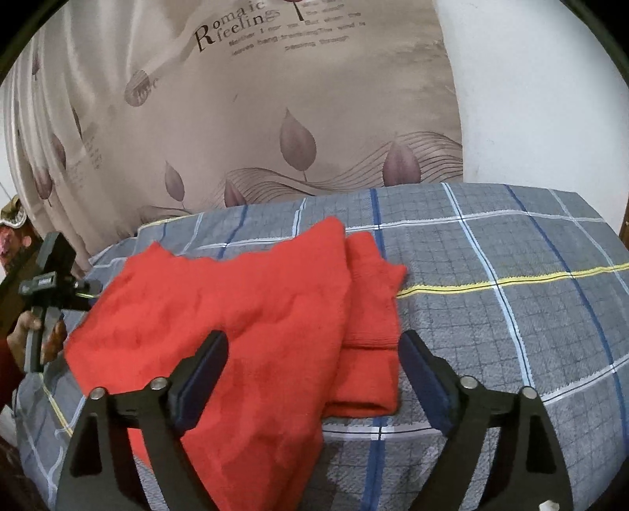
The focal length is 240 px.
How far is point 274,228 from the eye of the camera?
1.065ft

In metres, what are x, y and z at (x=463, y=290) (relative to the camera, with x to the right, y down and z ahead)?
(0.124, 0.019, 0.172)

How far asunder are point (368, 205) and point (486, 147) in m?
0.206

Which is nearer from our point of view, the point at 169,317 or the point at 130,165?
the point at 169,317

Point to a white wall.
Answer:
(530, 98)

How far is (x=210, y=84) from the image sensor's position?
252mm

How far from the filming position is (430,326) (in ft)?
0.516

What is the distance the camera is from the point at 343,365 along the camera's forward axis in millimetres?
133

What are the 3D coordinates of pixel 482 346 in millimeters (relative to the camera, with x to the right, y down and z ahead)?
(116, 55, 131)

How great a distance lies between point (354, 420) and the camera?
0.120m

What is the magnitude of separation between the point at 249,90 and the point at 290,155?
0.115 meters

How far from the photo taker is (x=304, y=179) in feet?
1.133

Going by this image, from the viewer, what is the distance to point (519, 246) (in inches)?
7.25

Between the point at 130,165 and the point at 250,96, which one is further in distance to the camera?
the point at 130,165

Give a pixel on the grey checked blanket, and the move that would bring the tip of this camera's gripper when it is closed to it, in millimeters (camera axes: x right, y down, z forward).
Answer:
(491, 244), offset (182, -60, 71)

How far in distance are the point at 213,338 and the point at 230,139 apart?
1.085 feet

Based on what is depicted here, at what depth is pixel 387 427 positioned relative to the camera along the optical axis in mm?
112

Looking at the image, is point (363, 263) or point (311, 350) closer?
point (311, 350)

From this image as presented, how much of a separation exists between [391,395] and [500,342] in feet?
0.296

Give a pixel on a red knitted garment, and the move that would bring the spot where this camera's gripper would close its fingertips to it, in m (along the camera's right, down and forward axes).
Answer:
(244, 315), offset (-0.050, -0.002, 0.035)
